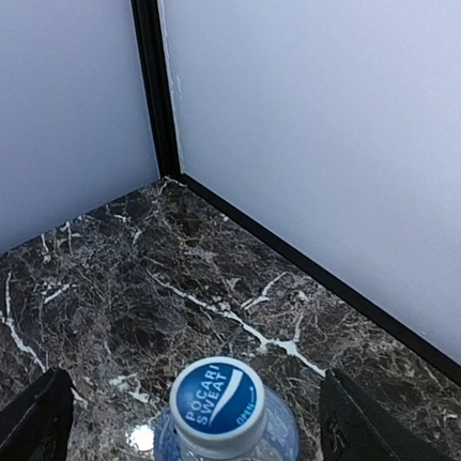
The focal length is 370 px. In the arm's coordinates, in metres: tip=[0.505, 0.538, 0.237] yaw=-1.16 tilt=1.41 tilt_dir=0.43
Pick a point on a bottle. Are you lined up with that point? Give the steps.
Bottle: pixel (221, 415)
Where the gripper would land if lowered vertically: (198, 404)
Offset right in the picture ≈ 0.007 m
Offset up in the picture ≈ -0.005 m
Picture right, in the arm's axes = (cos(yaw), sin(yaw)) = (cos(-1.16), sin(-1.16)) = (0.399, -0.917)
Picture up, in the arm's axes = (-sin(yaw), cos(yaw)) = (0.917, 0.399)
Move = offset right × picture right + offset up × picture up = 0.007 × (0.399, -0.917) + (-0.005) × (0.917, 0.399) = (-0.002, -0.008) m
Goal = tip + move = (0.505, 0.538) + (-0.002, -0.008) = (0.503, 0.530) m
Distance to move = √((-0.002)² + (-0.008)²) = 0.008 m
Lined up (within 0.02 m)? 0.008 < 0.02, so yes
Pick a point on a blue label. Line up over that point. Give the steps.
Blue label: pixel (217, 394)
Where the gripper would land if lowered vertically: (198, 404)
Offset right in the picture ≈ 0.006 m
Offset up in the picture ≈ 0.003 m
Picture right, in the arm's axes = (cos(yaw), sin(yaw)) = (cos(-1.16), sin(-1.16)) = (0.399, -0.917)
Picture up, in the arm's axes = (-sin(yaw), cos(yaw)) = (0.917, 0.399)
Move = offset right × picture right + offset up × picture up = 0.006 × (0.399, -0.917) + 0.003 × (0.917, 0.399) = (0.005, -0.004) m
Goal = tip + move = (0.505, 0.538) + (0.005, -0.004) = (0.510, 0.534) m
Distance to move = √(0.005² + (-0.004)²) = 0.006 m
Lined up to begin with (within 0.02 m)? 0.006 < 0.02, so yes
